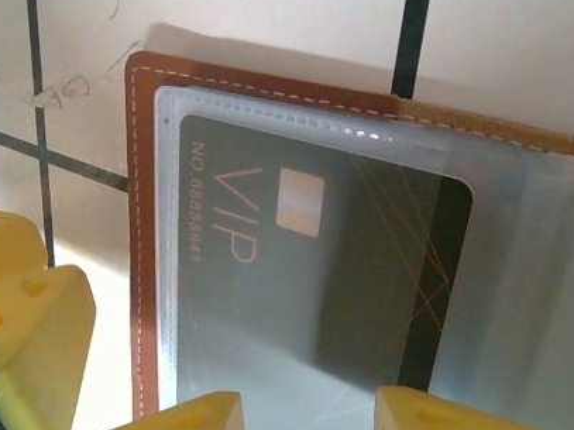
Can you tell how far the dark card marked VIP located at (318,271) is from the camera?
approx. 9.7 cm

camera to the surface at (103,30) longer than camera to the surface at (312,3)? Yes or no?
yes

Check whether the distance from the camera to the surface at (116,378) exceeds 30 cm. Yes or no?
no

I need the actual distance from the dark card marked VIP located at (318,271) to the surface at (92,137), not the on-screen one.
approx. 7.5 cm

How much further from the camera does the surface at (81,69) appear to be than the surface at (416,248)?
approx. 4.9 cm

